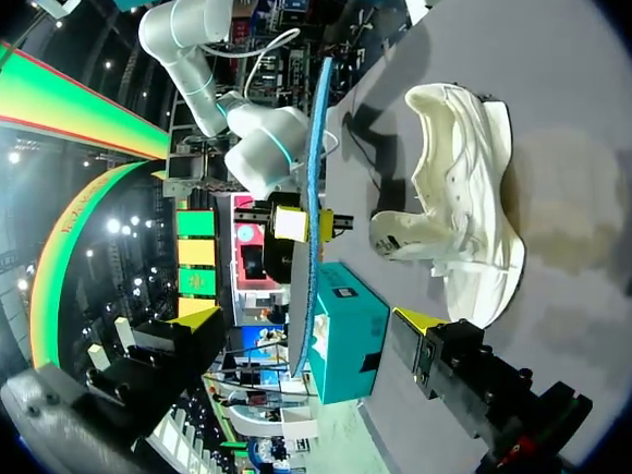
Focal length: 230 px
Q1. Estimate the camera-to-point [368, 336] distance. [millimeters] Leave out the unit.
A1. 483

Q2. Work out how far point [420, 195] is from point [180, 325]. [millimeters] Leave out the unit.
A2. 239

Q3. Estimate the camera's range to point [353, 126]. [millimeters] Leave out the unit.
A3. 668

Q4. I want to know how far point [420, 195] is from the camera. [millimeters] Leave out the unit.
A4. 228

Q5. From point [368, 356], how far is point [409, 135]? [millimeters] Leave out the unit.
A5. 499

